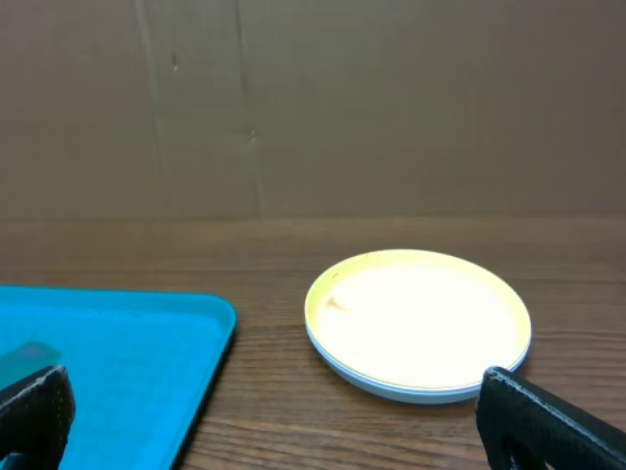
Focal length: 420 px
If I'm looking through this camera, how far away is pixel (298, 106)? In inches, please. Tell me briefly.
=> Relative to the camera, pixel (298, 106) sits at a depth of 22.6 inches.
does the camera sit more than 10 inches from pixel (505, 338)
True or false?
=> True
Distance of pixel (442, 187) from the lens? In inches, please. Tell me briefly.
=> The range from the camera to pixel (442, 187) is 23.6 inches.
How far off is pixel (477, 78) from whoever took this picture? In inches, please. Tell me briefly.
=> Seen from the camera, pixel (477, 78) lies at a depth of 21.1 inches.
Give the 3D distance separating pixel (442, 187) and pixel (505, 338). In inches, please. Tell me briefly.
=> The straight-line distance between pixel (442, 187) and pixel (505, 338) is 11.2 inches.
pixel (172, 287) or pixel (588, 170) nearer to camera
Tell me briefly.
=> Between pixel (588, 170) and pixel (172, 287), the nearer to the camera turns out to be pixel (172, 287).
